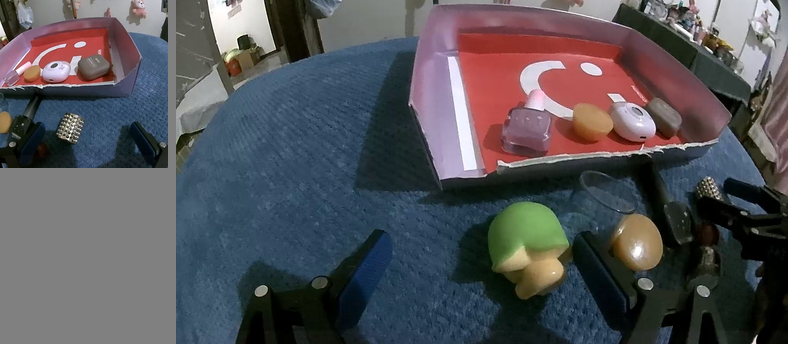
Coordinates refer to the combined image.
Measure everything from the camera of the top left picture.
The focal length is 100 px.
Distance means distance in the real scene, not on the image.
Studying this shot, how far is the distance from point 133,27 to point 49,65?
1331 millimetres

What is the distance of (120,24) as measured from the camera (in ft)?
0.601

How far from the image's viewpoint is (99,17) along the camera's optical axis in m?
0.245

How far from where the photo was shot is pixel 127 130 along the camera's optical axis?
0.108 metres

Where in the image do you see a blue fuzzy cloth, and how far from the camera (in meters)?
(162, 107), 0.118 meters

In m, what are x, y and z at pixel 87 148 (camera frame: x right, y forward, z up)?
(0.004, 0.100, -0.073)

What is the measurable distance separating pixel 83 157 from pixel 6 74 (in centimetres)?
29.3

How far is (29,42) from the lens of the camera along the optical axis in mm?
318

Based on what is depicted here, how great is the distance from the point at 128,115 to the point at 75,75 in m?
0.112

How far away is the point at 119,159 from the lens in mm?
85

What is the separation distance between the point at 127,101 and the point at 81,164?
10.3cm

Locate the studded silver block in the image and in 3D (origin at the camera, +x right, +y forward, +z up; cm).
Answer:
(70, 128), at (-1.5, 9.9, -4.6)

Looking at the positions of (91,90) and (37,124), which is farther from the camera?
(91,90)

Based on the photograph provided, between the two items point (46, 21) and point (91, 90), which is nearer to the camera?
point (91, 90)

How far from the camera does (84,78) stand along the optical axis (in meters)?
0.175

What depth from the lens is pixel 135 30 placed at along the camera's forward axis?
43.01 inches

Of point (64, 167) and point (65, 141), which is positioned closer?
point (64, 167)

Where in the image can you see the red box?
(122, 31)

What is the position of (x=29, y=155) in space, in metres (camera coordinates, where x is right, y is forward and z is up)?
(-0.048, 0.063, -0.059)

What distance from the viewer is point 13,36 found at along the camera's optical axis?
60.1cm
